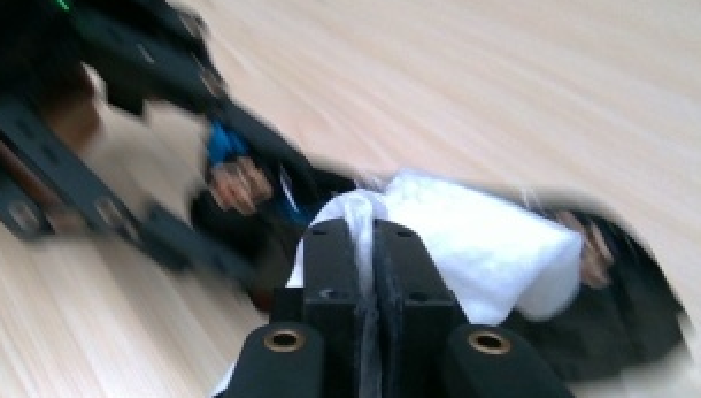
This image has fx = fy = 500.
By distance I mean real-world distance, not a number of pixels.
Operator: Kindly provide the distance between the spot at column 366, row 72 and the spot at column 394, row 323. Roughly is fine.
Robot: 24 cm
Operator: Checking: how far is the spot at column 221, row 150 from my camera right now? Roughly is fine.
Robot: 16 cm
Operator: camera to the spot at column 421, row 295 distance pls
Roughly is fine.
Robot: 7 cm
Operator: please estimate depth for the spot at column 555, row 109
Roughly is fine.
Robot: 26 cm
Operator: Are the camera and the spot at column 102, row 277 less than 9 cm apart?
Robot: nope
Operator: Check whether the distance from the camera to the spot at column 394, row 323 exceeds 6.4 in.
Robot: nope
